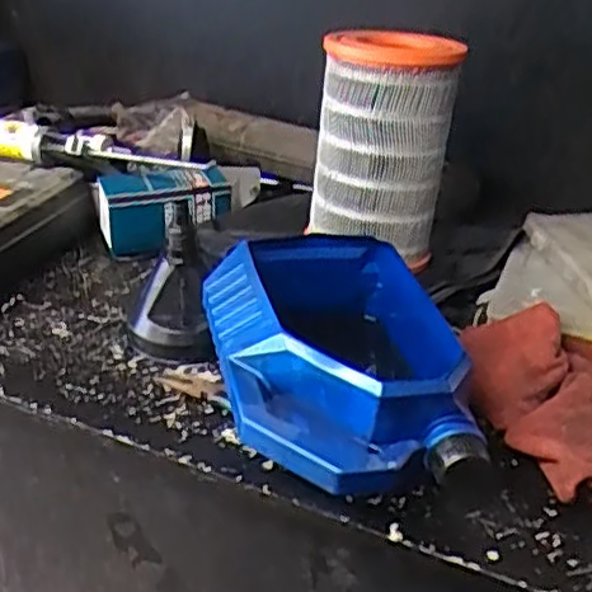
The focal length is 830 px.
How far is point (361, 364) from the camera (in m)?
0.713
